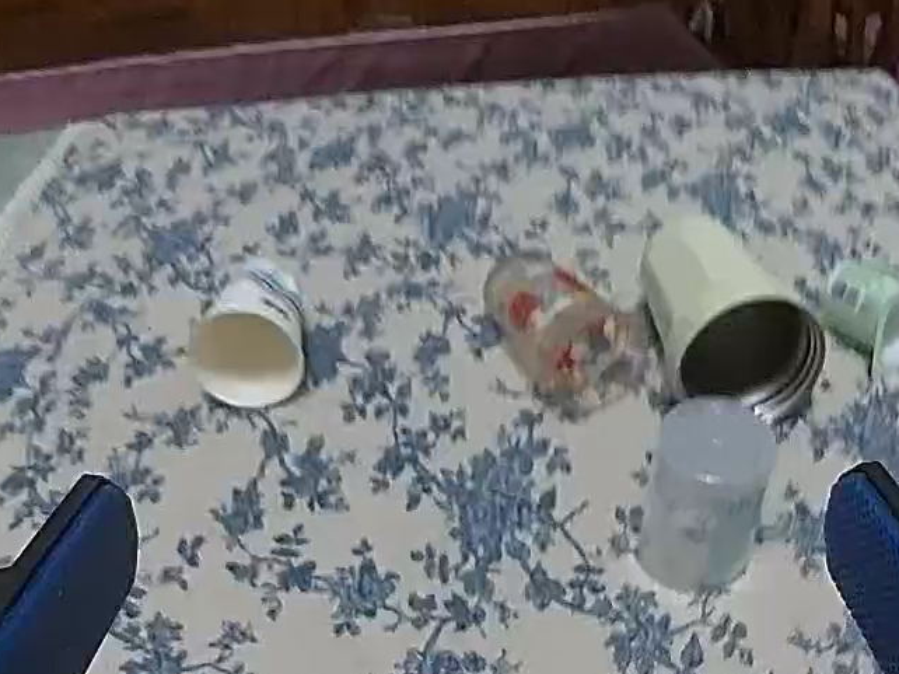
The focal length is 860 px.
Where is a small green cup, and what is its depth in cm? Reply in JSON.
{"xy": [881, 311], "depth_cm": 49.5}
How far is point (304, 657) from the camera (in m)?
0.360
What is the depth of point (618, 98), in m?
0.916
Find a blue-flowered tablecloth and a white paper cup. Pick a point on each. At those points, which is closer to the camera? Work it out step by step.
Blue-flowered tablecloth: at (346, 629), depth ≈ 37.4 cm
White paper cup: at (251, 335), depth ≈ 49.7 cm
Compare the depths: 37.4 < 49.7
Answer: blue-flowered tablecloth
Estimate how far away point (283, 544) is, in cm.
42.2
